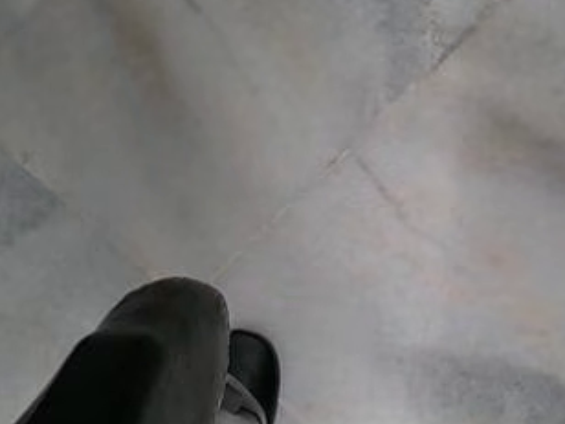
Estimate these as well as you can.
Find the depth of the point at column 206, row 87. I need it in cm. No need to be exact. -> 64 centimeters
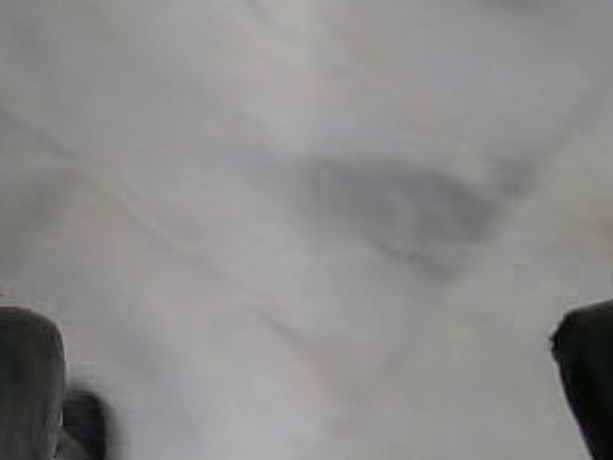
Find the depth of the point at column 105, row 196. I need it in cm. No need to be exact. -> 62 centimeters
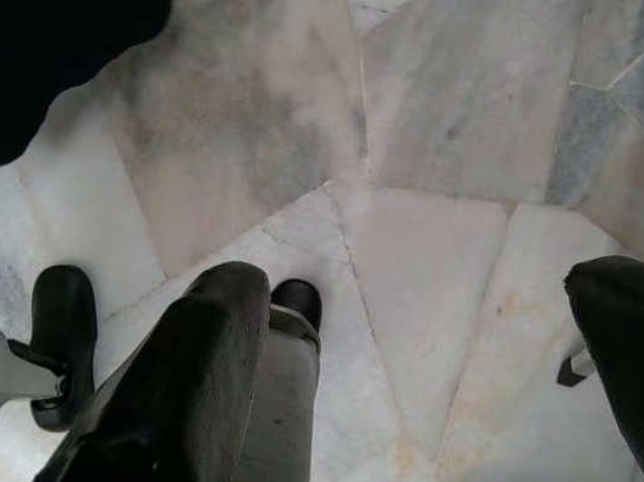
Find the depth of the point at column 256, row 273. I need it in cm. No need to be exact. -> 10 centimeters
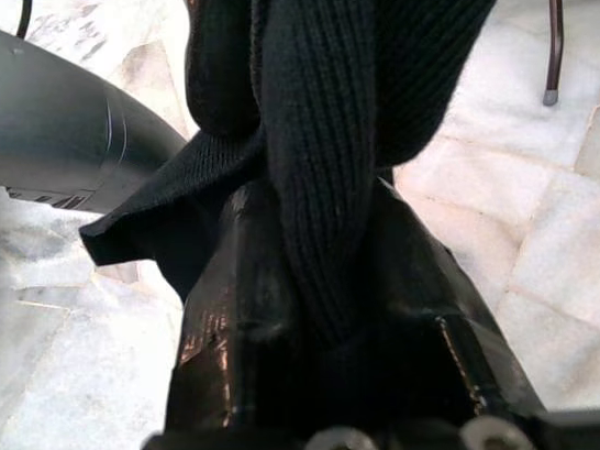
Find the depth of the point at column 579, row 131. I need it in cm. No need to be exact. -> 91 centimeters
